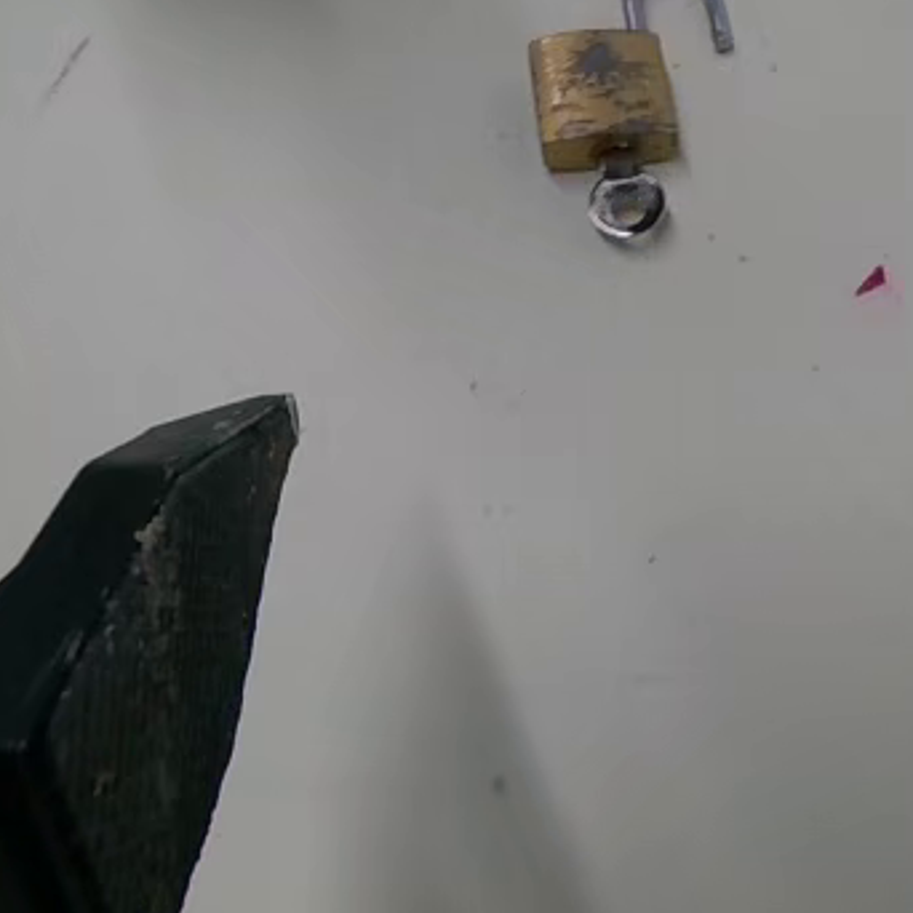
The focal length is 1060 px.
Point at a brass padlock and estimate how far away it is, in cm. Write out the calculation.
Pixel: (601, 81)
Edge pixels: (529, 47), (677, 108)
Size in pixels = √((677 - 529)² + (108 - 47)²) = 160 px
Actual size ≈ 2.9 cm
Distance = focal length × actual size / size in pixels = 1060 × 2.9 / 160 = 19.2 cm
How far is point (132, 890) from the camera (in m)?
0.067
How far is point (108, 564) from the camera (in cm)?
6.6
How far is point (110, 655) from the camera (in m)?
0.064
